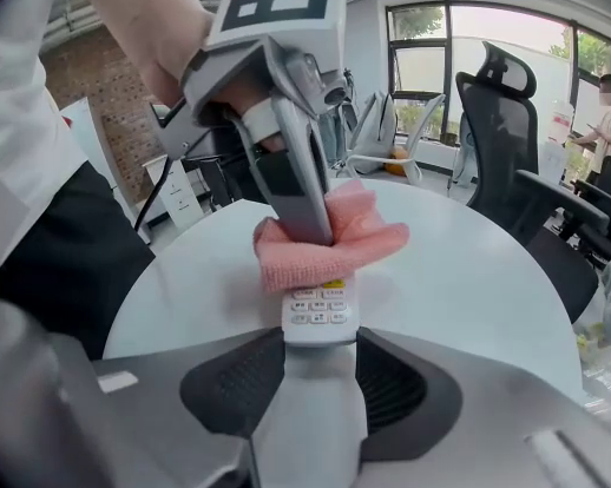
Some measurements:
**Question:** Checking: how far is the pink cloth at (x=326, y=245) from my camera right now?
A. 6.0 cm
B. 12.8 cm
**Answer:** B.

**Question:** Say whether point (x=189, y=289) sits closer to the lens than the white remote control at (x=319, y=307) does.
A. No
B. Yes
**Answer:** A.

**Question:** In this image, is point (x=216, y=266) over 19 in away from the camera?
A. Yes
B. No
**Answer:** B.

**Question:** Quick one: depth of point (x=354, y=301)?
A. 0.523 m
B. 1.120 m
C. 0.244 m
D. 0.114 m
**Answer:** D.

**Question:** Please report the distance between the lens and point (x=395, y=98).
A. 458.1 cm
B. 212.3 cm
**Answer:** B.

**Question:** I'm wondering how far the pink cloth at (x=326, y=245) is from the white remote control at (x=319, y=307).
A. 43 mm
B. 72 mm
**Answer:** A.

